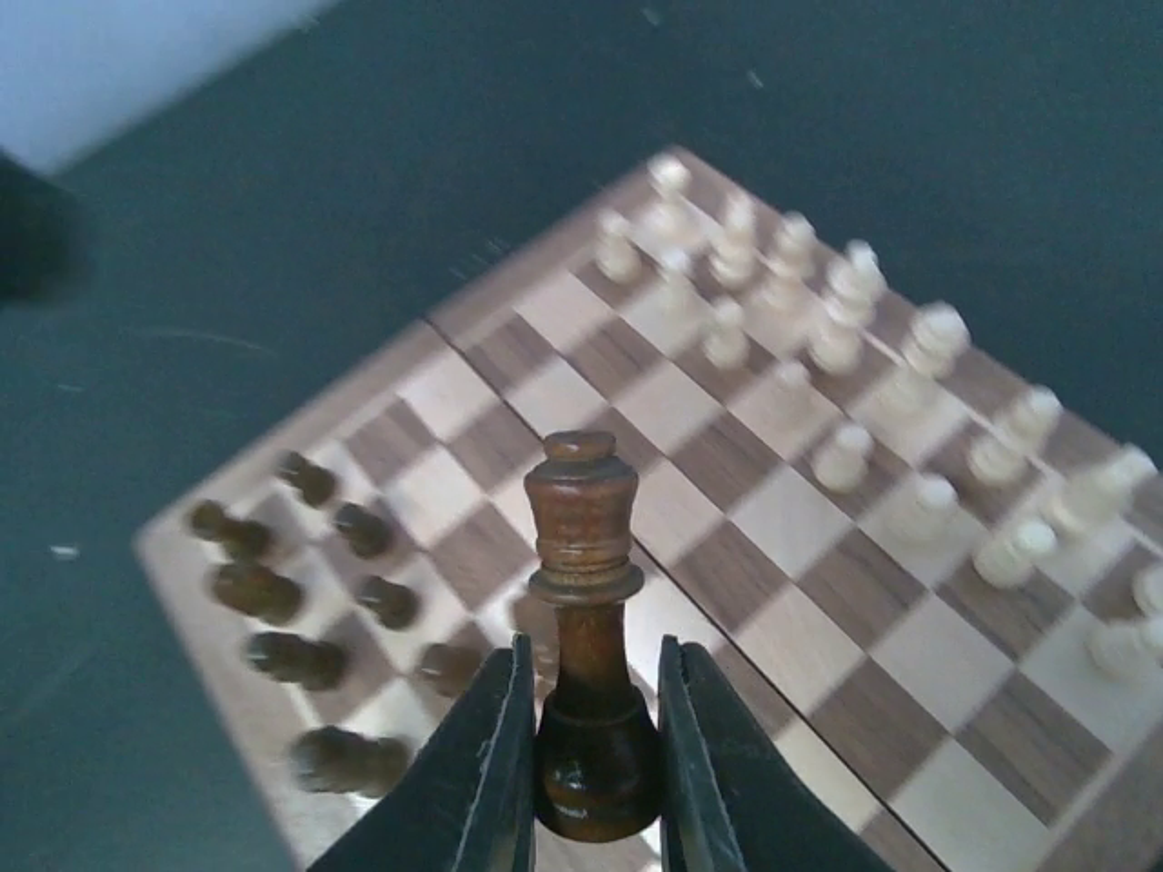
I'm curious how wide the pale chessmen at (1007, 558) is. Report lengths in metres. Approx. 0.015 meters.
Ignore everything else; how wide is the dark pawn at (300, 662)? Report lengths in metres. Approx. 0.014 meters.
